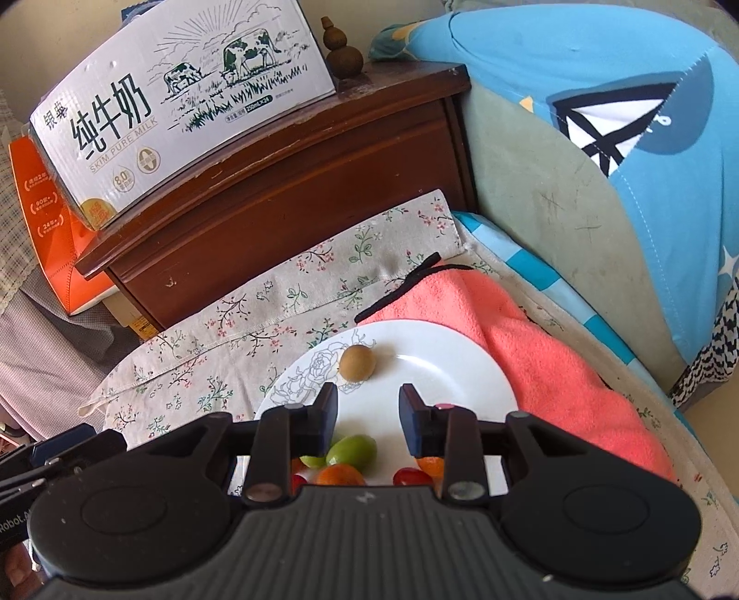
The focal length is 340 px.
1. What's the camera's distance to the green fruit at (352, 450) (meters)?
The camera is separated from the green fruit at (352, 450) by 0.204 m.
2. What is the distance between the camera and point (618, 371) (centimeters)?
Point (618, 371) sits 20.3 cm from the camera.
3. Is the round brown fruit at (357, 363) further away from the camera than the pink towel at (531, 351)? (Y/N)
Y
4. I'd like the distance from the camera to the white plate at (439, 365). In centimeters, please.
The camera sees the white plate at (439, 365) at a depth of 24.1 cm.
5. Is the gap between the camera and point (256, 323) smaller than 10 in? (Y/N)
N
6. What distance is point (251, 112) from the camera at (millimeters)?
Measured from the camera, point (251, 112) is 313 mm away.
